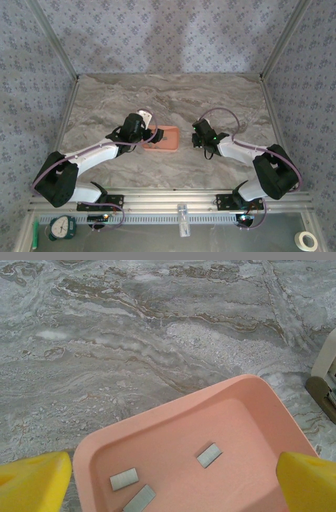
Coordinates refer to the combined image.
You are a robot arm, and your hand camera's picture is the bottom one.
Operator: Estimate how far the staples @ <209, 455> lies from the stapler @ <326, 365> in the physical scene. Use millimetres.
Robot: The straight-line distance between the stapler @ <326, 365> and the staples @ <209, 455> is 159 millimetres.
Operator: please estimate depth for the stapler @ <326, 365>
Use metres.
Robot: From where the picture was taken, the stapler @ <326, 365> is about 0.219 metres away.
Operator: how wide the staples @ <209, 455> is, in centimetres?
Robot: The staples @ <209, 455> measures 1.3 centimetres across.
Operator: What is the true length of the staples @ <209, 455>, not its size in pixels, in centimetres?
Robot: Taking its longest dimension, the staples @ <209, 455> measures about 2.4 centimetres.
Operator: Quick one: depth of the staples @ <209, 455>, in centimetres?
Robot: The staples @ <209, 455> is at a depth of 20.0 centimetres.
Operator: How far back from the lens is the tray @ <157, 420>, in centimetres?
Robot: In this image, the depth of the tray @ <157, 420> is roughly 19.6 centimetres.
